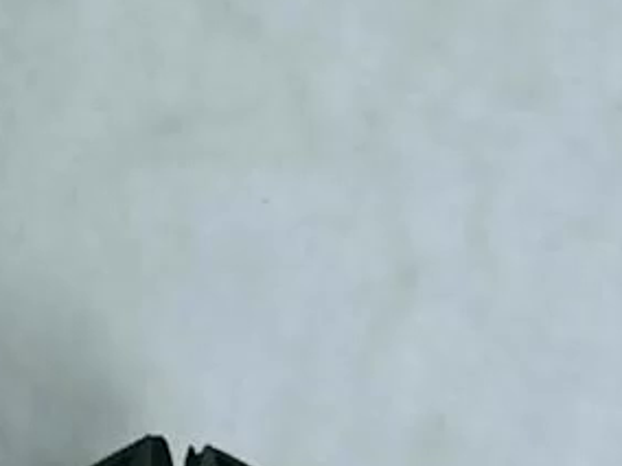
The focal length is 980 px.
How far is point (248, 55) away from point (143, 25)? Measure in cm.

1.7 cm

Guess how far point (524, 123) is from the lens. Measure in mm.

172 mm

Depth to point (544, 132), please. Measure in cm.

17.3 cm

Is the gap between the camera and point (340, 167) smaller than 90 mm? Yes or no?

no

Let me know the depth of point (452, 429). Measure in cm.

16.6 cm

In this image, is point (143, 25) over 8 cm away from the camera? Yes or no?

yes

